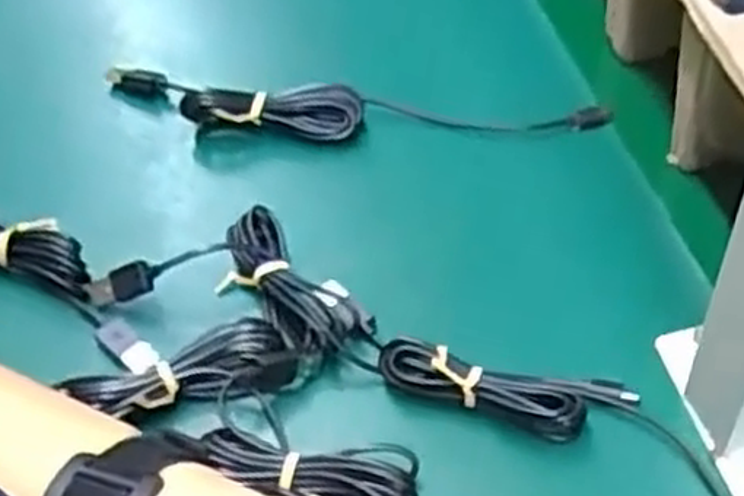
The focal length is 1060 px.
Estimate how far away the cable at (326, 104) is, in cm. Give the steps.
Edge pixels: (109, 84), (607, 124)
True size ≈ 26.5 cm
Size in the image = sqrt((607 - 109)^2 + (124 - 84)^2) = 500 px
Distance = focal length * true size / size in the image = 1060 * 26.5 / 500 = 56.2 cm
